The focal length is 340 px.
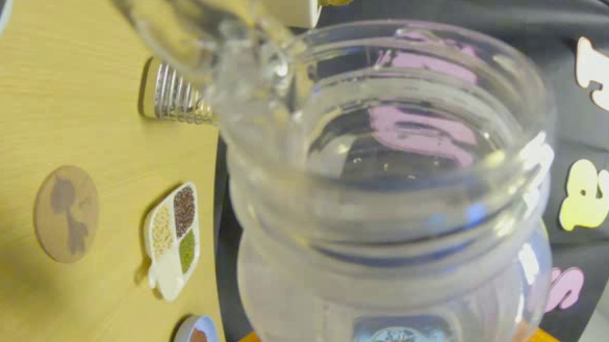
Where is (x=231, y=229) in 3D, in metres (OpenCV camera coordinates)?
(-0.175, 0.151, 0.776)

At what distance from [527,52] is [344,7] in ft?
1.744

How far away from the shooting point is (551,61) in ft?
2.455

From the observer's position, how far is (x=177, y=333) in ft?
1.362

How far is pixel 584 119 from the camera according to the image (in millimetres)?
760

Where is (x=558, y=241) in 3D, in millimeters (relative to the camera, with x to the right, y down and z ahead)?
(746, 257, 799)

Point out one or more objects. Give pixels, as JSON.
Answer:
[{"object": "tipped bottle", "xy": [384, 238]}]

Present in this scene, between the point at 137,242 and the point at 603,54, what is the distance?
1.305m

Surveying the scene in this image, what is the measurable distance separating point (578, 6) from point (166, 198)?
1242 mm

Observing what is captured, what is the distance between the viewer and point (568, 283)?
809 mm

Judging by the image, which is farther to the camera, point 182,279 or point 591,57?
point 591,57

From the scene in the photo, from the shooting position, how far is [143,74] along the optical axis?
1.076ft

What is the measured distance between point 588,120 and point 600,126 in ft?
0.193

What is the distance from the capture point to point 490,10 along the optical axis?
2.426 ft

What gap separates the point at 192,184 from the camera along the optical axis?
47.7 centimetres

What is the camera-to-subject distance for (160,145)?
0.402 meters

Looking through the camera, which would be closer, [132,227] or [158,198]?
[132,227]

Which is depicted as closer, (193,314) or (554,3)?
(193,314)
